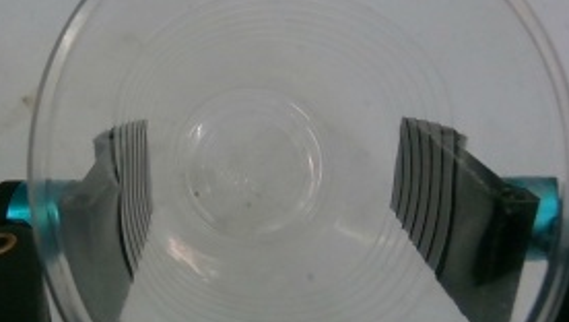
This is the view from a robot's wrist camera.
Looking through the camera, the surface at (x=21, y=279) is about 5.7cm away.
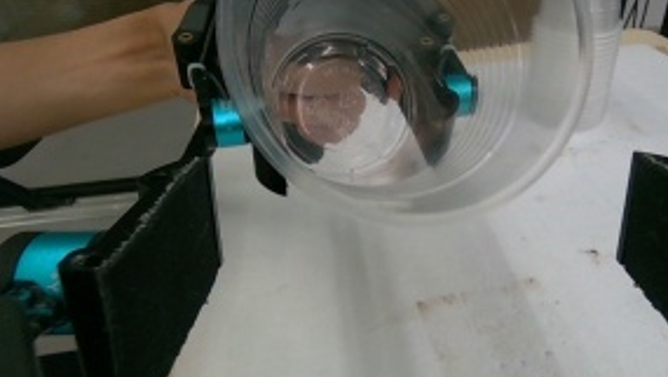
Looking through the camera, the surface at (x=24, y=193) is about 157.0cm away.
